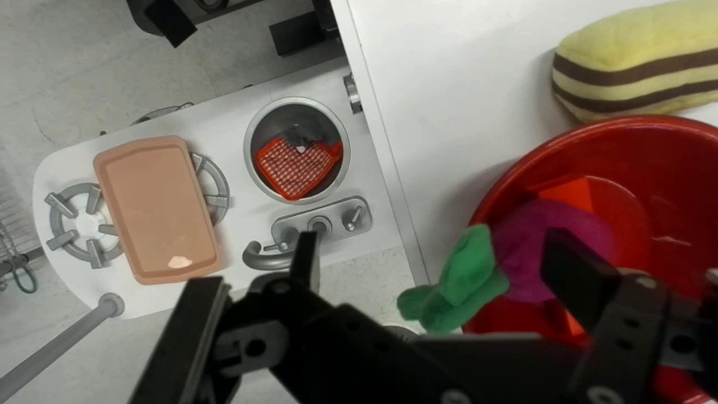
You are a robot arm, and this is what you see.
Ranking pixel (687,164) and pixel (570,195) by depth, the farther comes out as pixel (570,195).
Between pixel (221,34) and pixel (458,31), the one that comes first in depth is pixel (458,31).
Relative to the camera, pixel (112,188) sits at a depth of 63 cm.
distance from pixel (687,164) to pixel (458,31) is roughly 13 cm
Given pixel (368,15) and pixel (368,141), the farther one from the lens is pixel (368,141).
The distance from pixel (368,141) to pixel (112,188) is 40 cm.
